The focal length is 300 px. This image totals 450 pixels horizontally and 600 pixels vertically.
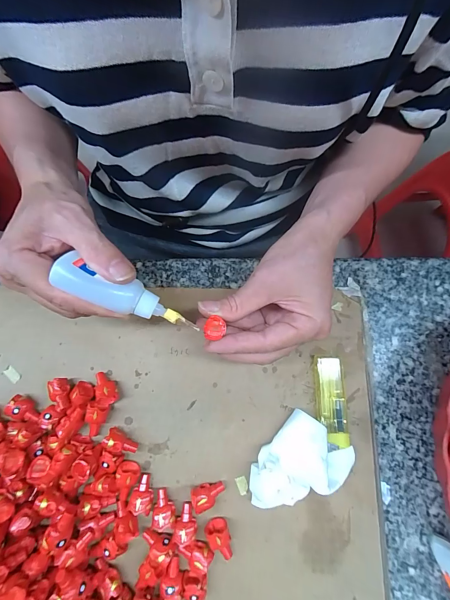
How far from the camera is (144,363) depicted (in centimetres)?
25.2

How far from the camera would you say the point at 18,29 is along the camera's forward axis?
17.2cm

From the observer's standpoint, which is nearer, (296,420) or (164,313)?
(164,313)

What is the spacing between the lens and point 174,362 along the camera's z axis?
0.827 feet

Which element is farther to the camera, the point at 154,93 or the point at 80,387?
the point at 80,387

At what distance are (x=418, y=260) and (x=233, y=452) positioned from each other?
0.24 m

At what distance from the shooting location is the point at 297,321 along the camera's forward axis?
20.0 centimetres

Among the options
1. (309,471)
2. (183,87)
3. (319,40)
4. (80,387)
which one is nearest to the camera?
(319,40)

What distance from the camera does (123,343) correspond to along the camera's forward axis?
25.6cm

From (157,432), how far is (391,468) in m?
0.19

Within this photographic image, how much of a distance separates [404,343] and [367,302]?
0.05 meters

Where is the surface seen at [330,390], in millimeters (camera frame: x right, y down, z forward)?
(84, 72, 236)

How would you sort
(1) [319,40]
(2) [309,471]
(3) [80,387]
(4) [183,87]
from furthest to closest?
(3) [80,387]
(2) [309,471]
(4) [183,87]
(1) [319,40]

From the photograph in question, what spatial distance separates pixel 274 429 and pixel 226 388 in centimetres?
5.0

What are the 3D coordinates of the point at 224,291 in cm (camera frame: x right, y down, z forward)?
(-0.1, -0.8, 26.9)

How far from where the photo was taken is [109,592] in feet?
0.67

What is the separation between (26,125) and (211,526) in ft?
1.20

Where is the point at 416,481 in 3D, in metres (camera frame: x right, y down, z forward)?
(0.153, 0.145, 0.236)

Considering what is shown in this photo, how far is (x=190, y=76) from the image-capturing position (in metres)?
0.18

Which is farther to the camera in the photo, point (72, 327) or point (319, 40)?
point (72, 327)

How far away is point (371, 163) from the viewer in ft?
0.85

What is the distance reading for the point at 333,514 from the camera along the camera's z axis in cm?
22.5

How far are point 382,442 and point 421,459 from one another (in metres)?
0.03
